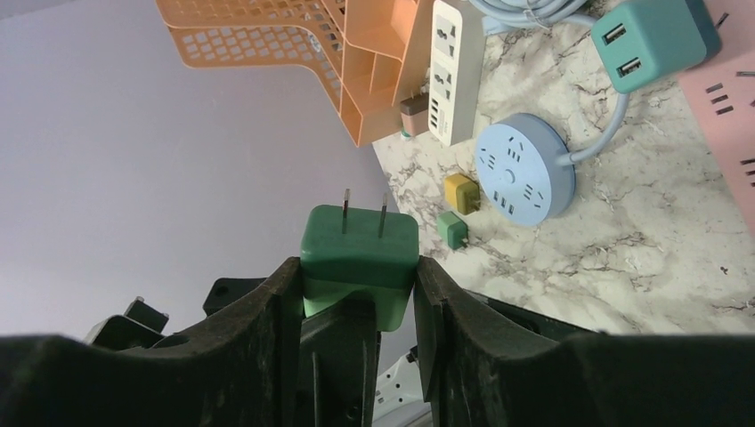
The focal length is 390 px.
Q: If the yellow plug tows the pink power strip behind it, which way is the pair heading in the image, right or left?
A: left
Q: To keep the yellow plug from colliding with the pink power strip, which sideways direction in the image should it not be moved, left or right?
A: right
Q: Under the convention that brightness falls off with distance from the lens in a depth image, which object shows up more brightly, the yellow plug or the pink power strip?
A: the pink power strip
